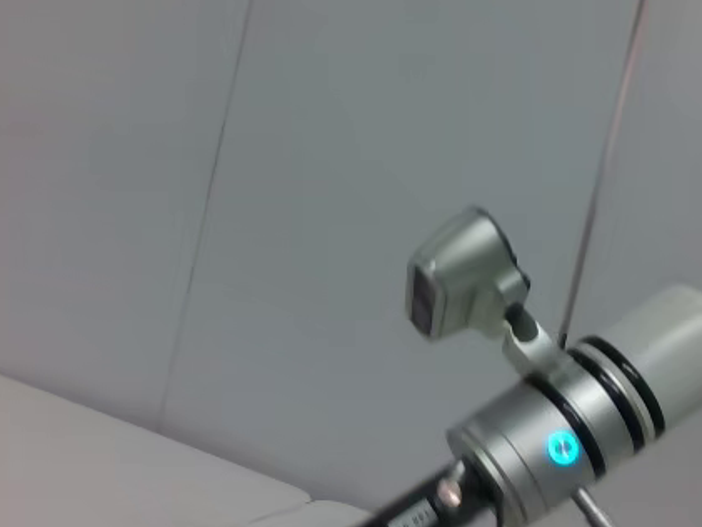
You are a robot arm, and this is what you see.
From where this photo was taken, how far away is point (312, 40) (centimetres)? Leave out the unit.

91.9

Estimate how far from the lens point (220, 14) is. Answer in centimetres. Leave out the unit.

95.8

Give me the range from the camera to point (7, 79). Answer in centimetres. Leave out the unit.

105.5

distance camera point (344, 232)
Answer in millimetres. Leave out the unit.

903

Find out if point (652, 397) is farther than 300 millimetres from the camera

Yes

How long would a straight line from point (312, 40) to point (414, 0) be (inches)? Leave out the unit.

4.0

